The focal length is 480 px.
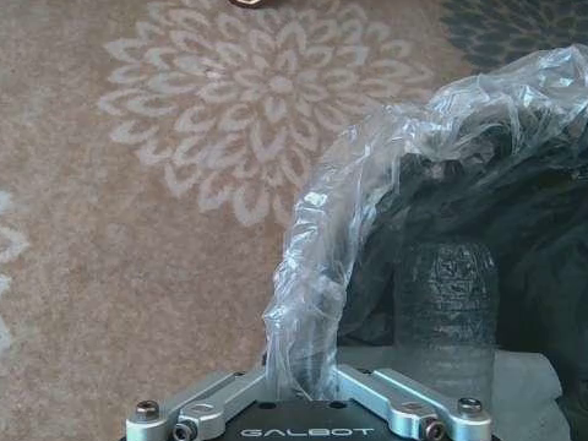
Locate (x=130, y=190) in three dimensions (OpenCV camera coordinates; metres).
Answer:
(-0.181, -0.033, 0.526)

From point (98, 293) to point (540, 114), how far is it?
0.408 meters

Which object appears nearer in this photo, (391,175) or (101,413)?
(391,175)

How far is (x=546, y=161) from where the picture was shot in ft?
0.684

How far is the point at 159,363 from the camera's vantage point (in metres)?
0.437

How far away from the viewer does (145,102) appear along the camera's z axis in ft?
1.950

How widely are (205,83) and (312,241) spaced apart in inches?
20.53

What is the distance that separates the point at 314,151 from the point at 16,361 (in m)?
0.399

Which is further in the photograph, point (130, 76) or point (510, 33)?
point (510, 33)

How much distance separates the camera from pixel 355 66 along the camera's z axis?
70.2 cm

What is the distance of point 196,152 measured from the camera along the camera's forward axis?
0.571m

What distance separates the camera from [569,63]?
0.197m

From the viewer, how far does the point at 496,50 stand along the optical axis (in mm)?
784

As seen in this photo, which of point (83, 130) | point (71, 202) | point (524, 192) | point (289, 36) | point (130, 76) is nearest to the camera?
point (524, 192)

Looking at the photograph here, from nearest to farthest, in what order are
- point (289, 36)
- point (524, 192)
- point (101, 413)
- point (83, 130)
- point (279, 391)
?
1. point (279, 391)
2. point (524, 192)
3. point (101, 413)
4. point (83, 130)
5. point (289, 36)

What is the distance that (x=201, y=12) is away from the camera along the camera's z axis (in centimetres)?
69.9

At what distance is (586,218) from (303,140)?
412 millimetres

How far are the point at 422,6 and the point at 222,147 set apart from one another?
0.448 metres

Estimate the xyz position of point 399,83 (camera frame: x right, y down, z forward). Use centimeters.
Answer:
(14.8, -19.2, 70.2)

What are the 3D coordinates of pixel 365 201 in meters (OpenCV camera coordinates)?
(0.024, -0.006, 0.166)

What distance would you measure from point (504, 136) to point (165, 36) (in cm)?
57.9

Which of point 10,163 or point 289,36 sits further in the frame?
point 289,36

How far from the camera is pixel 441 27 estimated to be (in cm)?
78.7
